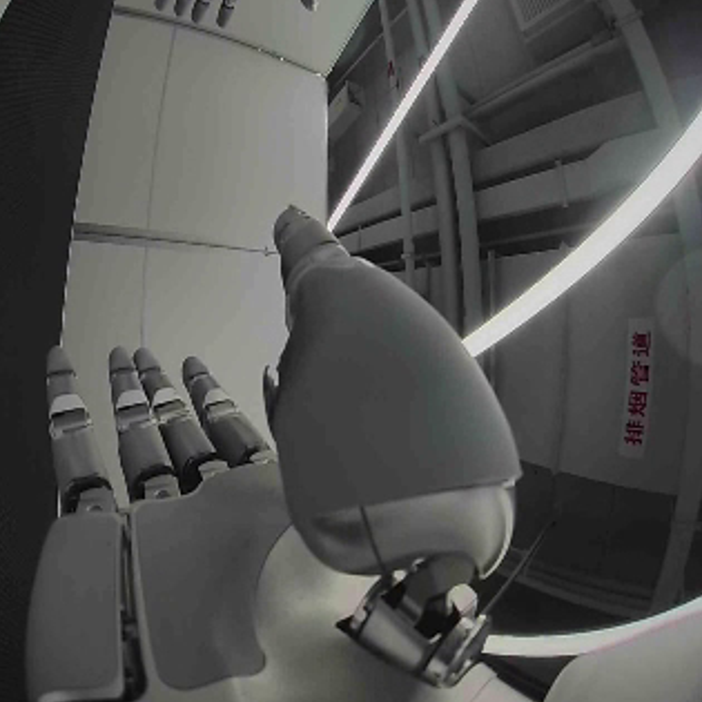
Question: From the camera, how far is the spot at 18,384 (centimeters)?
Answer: I'd estimate 31cm.

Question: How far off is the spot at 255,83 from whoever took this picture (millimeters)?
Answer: Close to 838mm.

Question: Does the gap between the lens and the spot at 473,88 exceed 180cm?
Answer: yep

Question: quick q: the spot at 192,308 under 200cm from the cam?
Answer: yep

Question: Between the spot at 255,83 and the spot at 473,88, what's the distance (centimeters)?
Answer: Looks like 261cm.

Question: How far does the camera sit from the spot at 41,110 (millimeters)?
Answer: 249mm from the camera.

